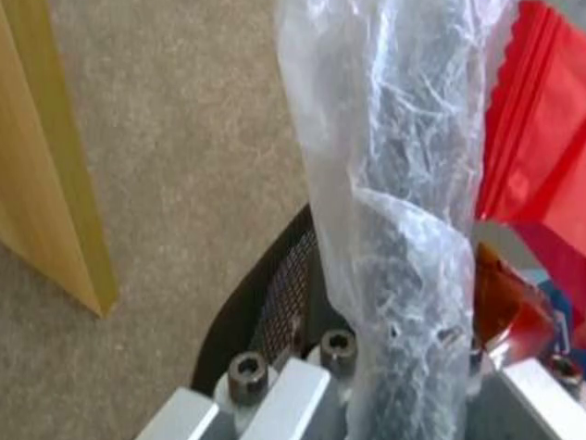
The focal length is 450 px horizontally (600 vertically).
<question>Depth of the spot at pixel (x=105, y=201) from the viewer in millimeters? No need to be exact. Spell it out.</question>
<answer>five hundred forty-five millimetres</answer>
<question>Between the spot at pixel (x=105, y=201) and the spot at pixel (x=120, y=349), what's the distance in millimeters? No need to be exact. Spell it out.</question>
<answer>one hundred fifty-one millimetres</answer>
<question>Which lies at the greater depth: the spot at pixel (x=227, y=150) or the spot at pixel (x=440, y=407)?</question>
<answer>the spot at pixel (x=227, y=150)</answer>
<question>Depth of the spot at pixel (x=120, y=349) from the viewer in millimeters? No need to be exact. Spell it out.</question>
<answer>four hundred fifty-five millimetres</answer>
<question>Let me check the distance from the spot at pixel (x=440, y=407) to the spot at pixel (x=227, y=150). (in millimeters) No need to be exact. Spell it out.</question>
<answer>five hundred seventy-seven millimetres</answer>
<question>What's the distance from my viewpoint to the spot at pixel (x=96, y=342) in millimeters? No need to be exact. Spell it out.</question>
<answer>four hundred fifty-four millimetres</answer>
<question>What's the distance to the spot at pixel (x=159, y=238) from the camera position in millimeters? No need to be exact. Spell it out.</question>
<answer>five hundred thirty-one millimetres</answer>
